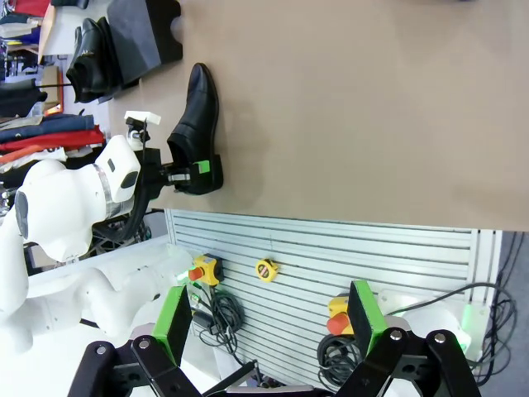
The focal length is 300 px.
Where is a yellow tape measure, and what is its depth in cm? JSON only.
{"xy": [265, 268], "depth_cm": 77.8}
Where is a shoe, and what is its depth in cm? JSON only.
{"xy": [192, 140], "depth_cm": 55.2}
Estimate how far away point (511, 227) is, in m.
0.292
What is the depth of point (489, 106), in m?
0.283
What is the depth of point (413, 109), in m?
0.353
